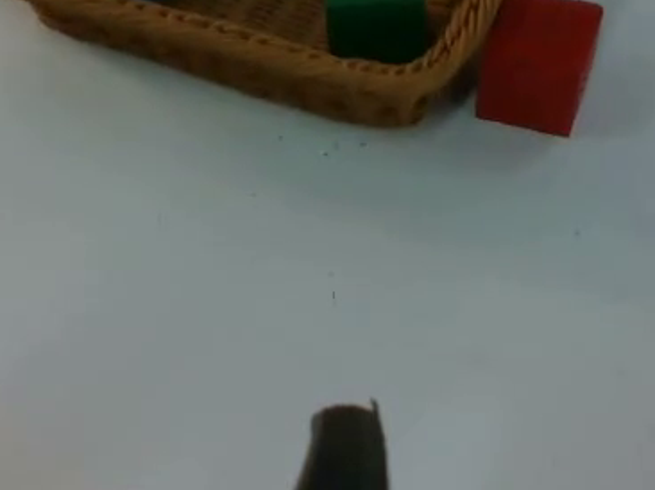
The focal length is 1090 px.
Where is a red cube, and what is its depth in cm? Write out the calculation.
Pixel: (541, 40)
Opposite edges: (483, 48), (588, 72)
Size in the image = √((588 − 483)² + (72 − 48)²) = 108 px
True size ≈ 5.0 cm
Depth = focal length × true size ÷ size in the image = 1090 × 5.0 ÷ 108 = 50.5 cm
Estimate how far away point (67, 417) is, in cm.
47.6
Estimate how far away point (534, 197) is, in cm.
52.8
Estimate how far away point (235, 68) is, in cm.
56.4
